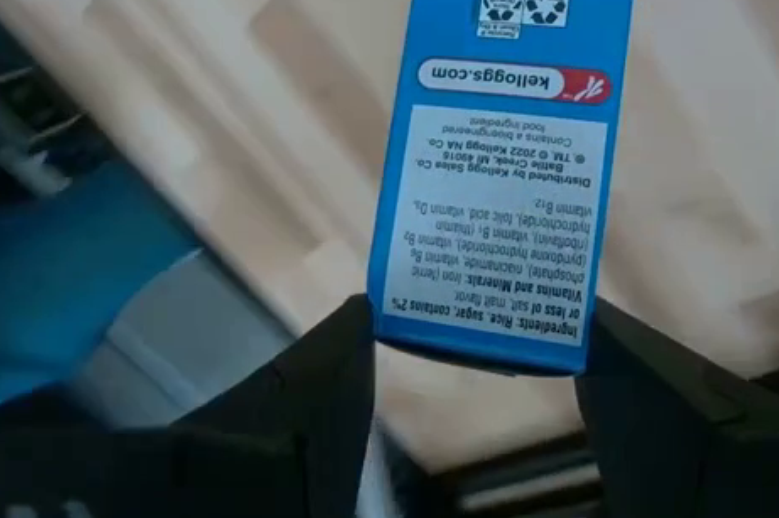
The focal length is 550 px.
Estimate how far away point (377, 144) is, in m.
0.343
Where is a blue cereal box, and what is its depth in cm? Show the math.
Location: (495, 189)
Endpoints: (393, 121), (614, 151)
Size in pixels = sqrt((614 - 393)^2 + (151 - 121)^2) = 223 px
True size ≈ 4.1 cm
Depth = focal length * true size / size in pixels = 550 * 4.1 / 223 = 10.1 cm
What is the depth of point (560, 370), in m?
0.094
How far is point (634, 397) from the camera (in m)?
0.076
